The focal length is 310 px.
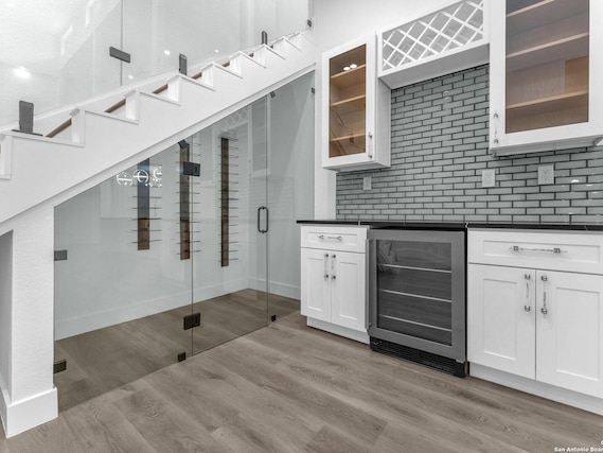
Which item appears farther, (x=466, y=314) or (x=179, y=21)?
(x=179, y=21)

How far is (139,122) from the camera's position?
1.87 meters

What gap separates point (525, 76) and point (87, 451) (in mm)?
3122

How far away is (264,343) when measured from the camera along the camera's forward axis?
2472 mm

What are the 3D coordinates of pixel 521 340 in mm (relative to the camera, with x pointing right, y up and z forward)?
(1242, -638, 1703)

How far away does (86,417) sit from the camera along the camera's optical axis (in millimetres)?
1572

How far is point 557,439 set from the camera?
1.36 m

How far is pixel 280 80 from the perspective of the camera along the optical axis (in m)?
2.99

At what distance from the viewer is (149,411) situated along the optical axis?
5.31ft

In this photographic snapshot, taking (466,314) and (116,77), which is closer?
(466,314)

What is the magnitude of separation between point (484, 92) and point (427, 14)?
0.74 m

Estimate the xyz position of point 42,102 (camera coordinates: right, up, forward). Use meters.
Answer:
(-1.70, 0.82, 2.05)

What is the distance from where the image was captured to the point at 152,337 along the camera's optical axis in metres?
2.07

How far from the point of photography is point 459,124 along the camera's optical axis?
244cm

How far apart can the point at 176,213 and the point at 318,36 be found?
265cm

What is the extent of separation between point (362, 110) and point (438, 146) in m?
0.72

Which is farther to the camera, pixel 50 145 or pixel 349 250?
pixel 349 250

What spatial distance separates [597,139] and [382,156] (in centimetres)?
139

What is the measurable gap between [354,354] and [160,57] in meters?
2.79

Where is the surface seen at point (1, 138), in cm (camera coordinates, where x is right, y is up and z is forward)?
(-139, 41, 145)

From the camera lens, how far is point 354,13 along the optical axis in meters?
3.12

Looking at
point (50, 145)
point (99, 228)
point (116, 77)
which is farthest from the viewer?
point (116, 77)

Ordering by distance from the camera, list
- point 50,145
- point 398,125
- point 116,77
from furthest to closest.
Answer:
point 398,125 → point 116,77 → point 50,145
